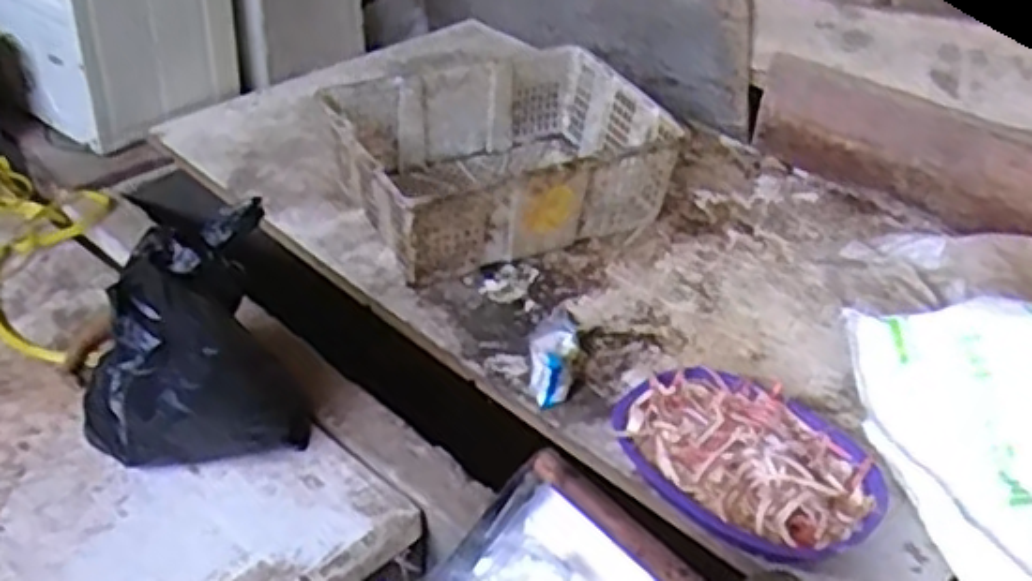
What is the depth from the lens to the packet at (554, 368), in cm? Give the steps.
Edge pixels: (554, 329), (554, 405)
True size parallel to the image plane ~ 9.7 cm
Size in pixels = 405 - 329 = 76 px
Focal length ~ 1060 px
Depth = focal length * true size / size in pixels = 1060 * 9.7 / 76 = 135.3 cm
